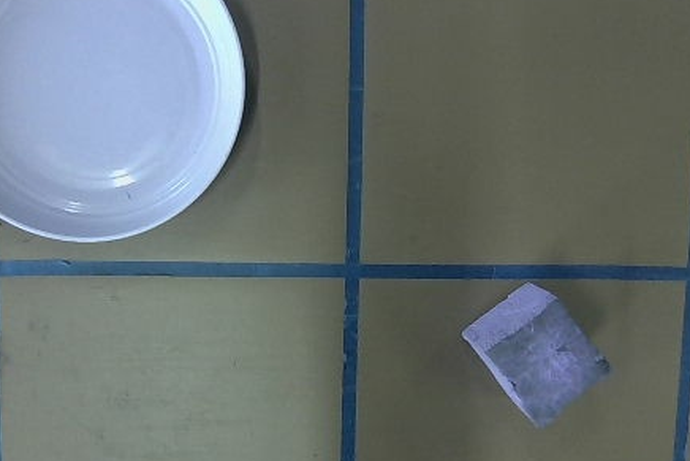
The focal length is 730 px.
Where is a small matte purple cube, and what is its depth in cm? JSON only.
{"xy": [538, 354], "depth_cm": 45.1}
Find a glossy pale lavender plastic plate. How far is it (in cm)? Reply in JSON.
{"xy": [81, 73], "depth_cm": 46.9}
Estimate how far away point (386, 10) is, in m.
0.480
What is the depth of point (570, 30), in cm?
48.9
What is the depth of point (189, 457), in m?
0.503
